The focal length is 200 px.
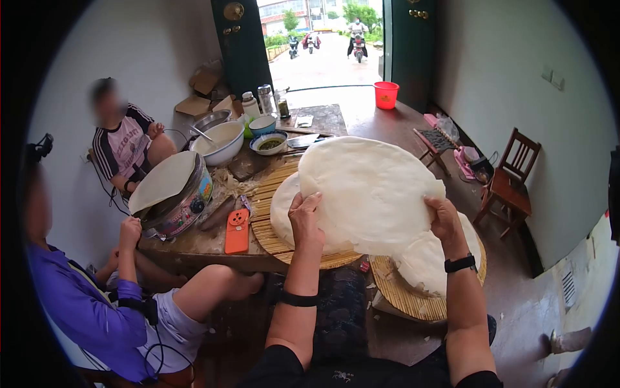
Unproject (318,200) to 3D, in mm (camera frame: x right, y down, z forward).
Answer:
(-11, 8, 385)

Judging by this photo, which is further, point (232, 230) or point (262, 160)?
point (262, 160)

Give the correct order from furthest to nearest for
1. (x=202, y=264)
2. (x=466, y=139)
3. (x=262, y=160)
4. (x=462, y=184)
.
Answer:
(x=466, y=139) > (x=462, y=184) > (x=262, y=160) > (x=202, y=264)

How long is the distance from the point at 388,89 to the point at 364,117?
0.419 meters

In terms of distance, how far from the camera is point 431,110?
1.730 metres

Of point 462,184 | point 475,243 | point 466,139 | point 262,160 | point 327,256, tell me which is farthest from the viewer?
point 466,139

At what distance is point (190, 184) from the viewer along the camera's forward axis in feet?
1.766

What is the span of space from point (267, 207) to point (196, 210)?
256 mm

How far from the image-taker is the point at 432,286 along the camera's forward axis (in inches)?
20.24

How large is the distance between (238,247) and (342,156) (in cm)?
39.7

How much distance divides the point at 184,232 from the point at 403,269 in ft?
2.524

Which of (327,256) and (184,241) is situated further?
(184,241)

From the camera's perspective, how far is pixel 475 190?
108.4 cm

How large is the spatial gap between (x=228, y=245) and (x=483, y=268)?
0.927 meters

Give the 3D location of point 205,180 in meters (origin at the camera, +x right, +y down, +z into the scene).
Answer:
(-0.429, -0.056, 0.623)

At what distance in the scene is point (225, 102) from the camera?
1824 mm

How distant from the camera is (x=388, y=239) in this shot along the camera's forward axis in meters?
0.378

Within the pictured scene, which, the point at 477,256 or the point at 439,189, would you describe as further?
the point at 477,256

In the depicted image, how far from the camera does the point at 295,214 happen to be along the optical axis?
14.39 inches

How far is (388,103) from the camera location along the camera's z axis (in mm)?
1879

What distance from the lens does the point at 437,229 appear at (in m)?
0.391

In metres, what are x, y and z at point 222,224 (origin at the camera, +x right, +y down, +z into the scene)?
(-0.342, 0.095, 0.599)

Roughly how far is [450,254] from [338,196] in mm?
274
